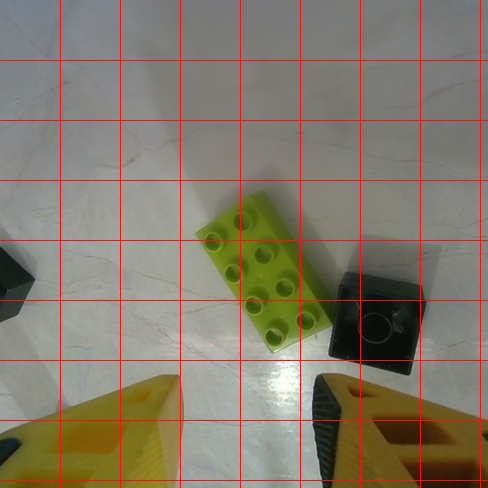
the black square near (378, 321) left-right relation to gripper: right
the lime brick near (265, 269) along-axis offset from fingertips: 3.1 inches
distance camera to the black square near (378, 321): 6.1 inches
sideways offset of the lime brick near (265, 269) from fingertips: 0.3 inches right
